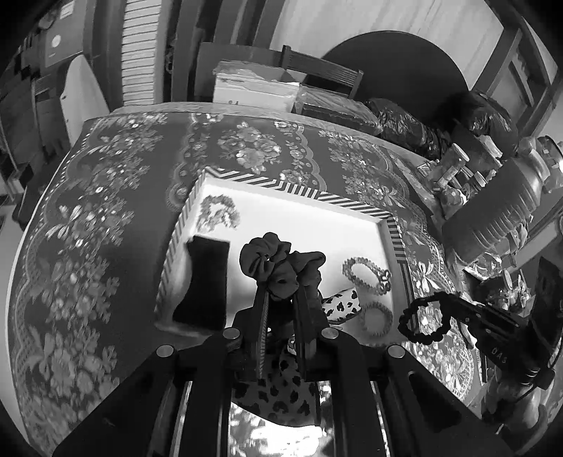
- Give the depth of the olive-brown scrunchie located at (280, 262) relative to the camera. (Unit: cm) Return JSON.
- {"value_cm": 12.4}
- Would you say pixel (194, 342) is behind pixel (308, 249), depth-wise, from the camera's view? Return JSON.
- {"value": false}
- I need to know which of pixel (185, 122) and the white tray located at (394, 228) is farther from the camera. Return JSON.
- {"value": "pixel (185, 122)"}
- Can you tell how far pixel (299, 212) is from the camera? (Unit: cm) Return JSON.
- {"value_cm": 34.3}
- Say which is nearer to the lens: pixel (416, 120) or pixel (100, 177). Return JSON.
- {"value": "pixel (100, 177)"}
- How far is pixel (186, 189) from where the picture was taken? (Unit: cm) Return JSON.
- {"value_cm": 31.2}
